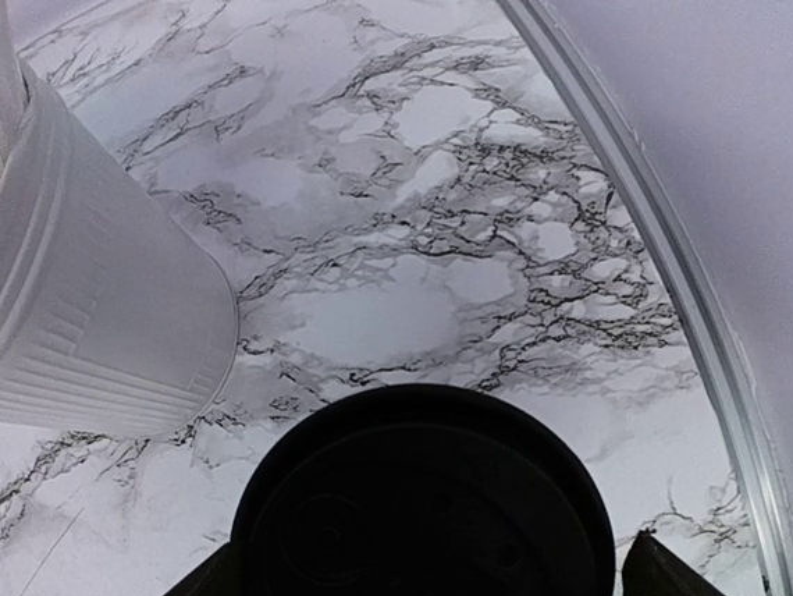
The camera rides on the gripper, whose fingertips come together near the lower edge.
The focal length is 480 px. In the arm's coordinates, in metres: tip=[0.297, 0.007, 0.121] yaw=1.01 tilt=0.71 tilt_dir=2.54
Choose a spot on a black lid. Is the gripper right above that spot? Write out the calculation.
Black lid: pixel (422, 528)
Going straight down, the gripper lands at: (438, 573)
Gap right in the picture ≈ -0.003 m
Gap up in the picture ≈ 0.011 m
Picture right, in the arm's axes = (cos(yaw), sin(yaw)) = (cos(1.01), sin(1.01)) = (0.532, 0.847)
Picture up, in the arm's axes = (-sin(yaw), cos(yaw)) = (-0.847, 0.532)
Move = gap right · picture right + gap up · picture up = -0.003 · (0.532, 0.847) + 0.011 · (-0.847, 0.532) = (-0.011, 0.003) m
Target = tip + move = (0.297, 0.007) + (-0.011, 0.003) = (0.286, 0.010) m
Length of the move = √((-0.011)² + 0.003²) = 0.011 m
Lined up (within 0.02 m)? 0.011 < 0.02, so yes
